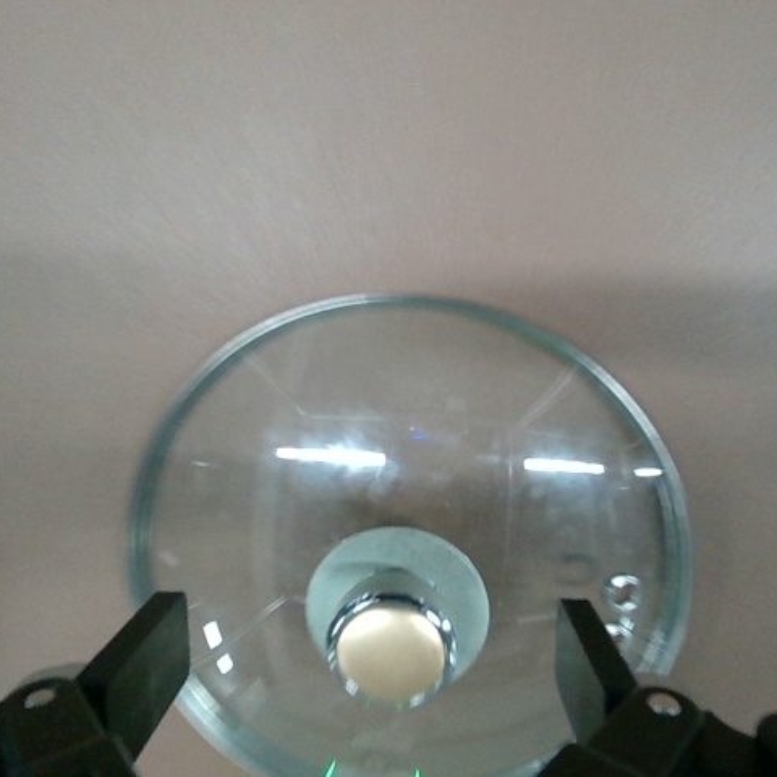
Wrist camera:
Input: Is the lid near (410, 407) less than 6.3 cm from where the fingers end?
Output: No
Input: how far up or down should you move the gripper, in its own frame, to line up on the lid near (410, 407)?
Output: Up: 4.9 cm
